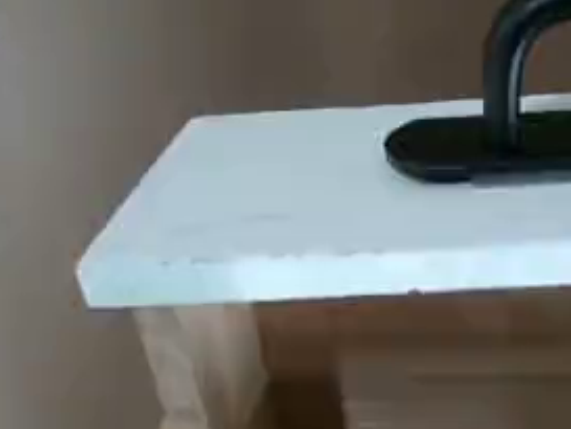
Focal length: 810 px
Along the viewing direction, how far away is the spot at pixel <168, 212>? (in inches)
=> 5.6 inches.
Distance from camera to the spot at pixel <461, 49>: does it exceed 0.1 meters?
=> Yes.
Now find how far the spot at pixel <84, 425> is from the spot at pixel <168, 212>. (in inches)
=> 11.9 inches.
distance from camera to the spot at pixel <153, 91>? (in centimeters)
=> 33.8 centimeters.
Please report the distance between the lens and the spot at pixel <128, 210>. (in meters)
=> 0.146 meters.
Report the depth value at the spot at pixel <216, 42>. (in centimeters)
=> 32.6 centimeters.
